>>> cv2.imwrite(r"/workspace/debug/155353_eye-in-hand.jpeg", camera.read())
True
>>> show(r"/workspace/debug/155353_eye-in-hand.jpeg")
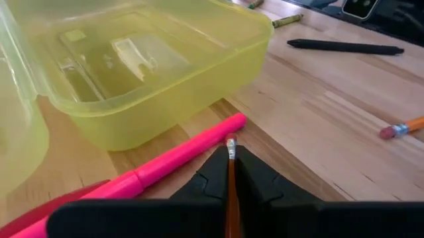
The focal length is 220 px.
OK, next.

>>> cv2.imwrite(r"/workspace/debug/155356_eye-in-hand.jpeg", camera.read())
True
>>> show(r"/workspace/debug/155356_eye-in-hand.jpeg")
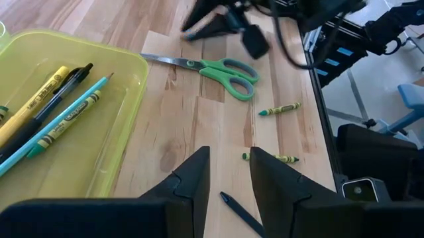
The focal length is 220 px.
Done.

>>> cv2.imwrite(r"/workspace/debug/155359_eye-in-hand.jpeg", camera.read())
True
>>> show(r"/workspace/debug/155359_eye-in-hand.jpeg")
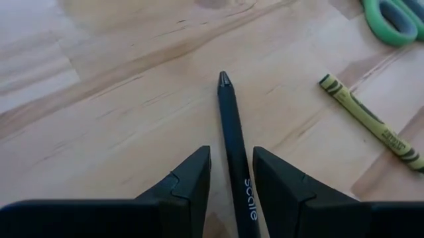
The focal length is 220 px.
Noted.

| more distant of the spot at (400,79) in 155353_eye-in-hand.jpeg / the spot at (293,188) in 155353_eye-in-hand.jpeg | The spot at (400,79) in 155353_eye-in-hand.jpeg |
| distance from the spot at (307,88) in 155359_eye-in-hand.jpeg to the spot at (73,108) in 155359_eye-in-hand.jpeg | 14.1 cm |
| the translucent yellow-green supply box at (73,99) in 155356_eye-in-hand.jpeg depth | 24.1 cm |
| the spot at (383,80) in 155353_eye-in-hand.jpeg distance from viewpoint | 17.9 cm |
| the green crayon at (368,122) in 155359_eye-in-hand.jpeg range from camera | 14.0 cm |
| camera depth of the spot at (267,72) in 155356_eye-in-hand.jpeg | 39.0 cm |
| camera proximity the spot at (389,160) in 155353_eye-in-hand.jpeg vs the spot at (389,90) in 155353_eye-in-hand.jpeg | The spot at (389,160) in 155353_eye-in-hand.jpeg |
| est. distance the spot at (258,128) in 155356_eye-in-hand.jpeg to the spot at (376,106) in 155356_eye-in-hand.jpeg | 255.3 cm |
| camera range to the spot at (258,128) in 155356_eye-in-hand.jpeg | 31.9 cm |
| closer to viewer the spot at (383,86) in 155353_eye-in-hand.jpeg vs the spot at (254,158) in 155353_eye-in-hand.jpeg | The spot at (254,158) in 155353_eye-in-hand.jpeg |
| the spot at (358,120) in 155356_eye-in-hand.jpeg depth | 201.6 cm |
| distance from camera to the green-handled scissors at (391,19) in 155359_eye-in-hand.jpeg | 19.6 cm |
